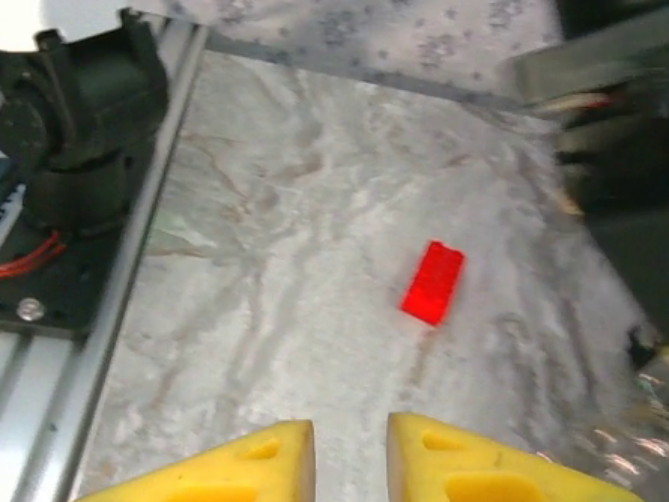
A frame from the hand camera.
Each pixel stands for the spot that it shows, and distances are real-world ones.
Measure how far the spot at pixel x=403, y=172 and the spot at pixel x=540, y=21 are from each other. About 26.1 centimetres.
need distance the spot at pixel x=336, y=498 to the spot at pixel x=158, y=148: About 31.1 centimetres.
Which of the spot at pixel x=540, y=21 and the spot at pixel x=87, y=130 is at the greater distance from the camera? The spot at pixel x=540, y=21.
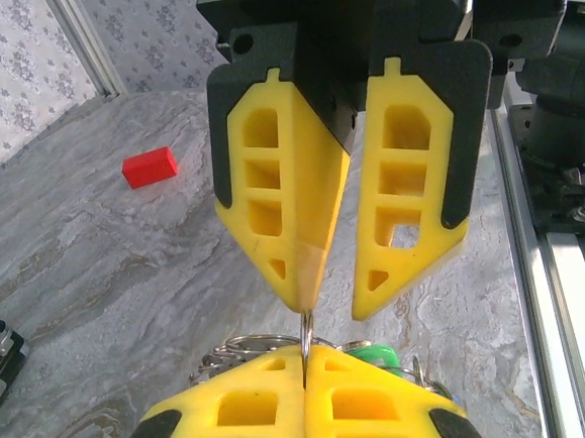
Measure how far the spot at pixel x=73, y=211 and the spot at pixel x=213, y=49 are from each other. About 41.6 centimetres.
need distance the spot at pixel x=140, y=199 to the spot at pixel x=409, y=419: About 47.8 centimetres.
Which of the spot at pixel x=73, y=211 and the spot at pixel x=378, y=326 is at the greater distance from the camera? The spot at pixel x=73, y=211.
